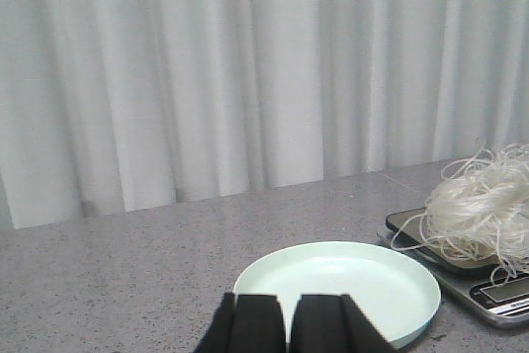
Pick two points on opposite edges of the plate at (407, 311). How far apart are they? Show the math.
Real size ≈ 18.3 cm
Edge pixels: (232, 290), (441, 297)
Apparent size = √((441 − 232)² + (297 − 290)²) = 209 px
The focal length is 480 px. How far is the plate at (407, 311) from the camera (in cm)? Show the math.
Distance from the camera = focal length × real size / apparent size = 480 × 18.3 / 209 = 42.0 cm
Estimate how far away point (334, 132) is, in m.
0.824
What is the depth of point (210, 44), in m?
0.677
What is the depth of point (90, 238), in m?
0.627
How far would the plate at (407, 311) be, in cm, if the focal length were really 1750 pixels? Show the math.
Distance from the camera = focal length × real size / apparent size = 1750 × 18.3 / 209 = 153.2 cm
